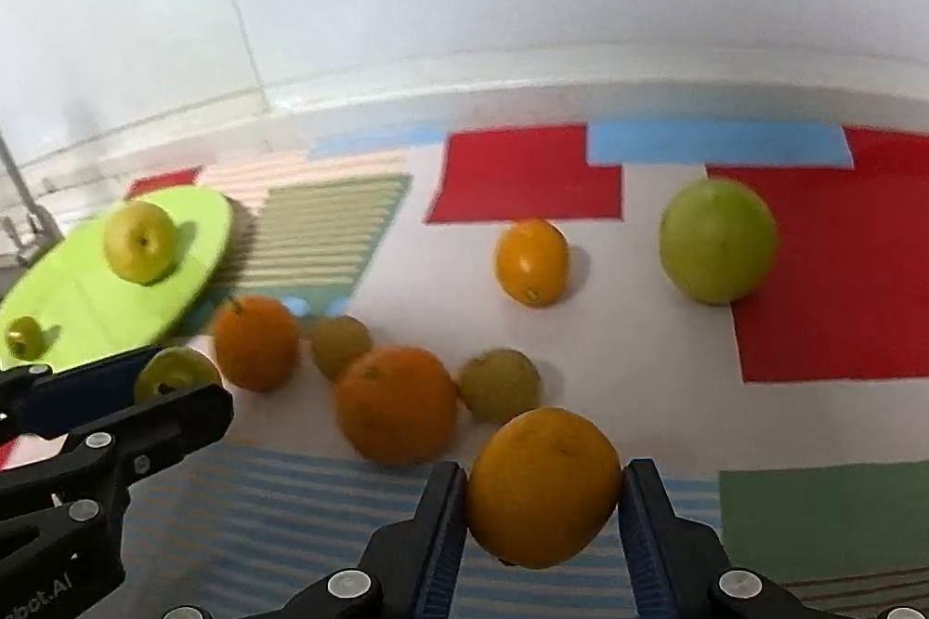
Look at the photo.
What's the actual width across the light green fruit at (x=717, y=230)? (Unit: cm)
5 centimetres
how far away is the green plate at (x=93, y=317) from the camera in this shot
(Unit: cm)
27 centimetres
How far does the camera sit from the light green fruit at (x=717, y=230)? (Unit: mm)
207 millimetres
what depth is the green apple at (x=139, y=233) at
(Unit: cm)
27 centimetres
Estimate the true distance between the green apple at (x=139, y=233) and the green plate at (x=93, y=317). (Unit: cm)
7 centimetres
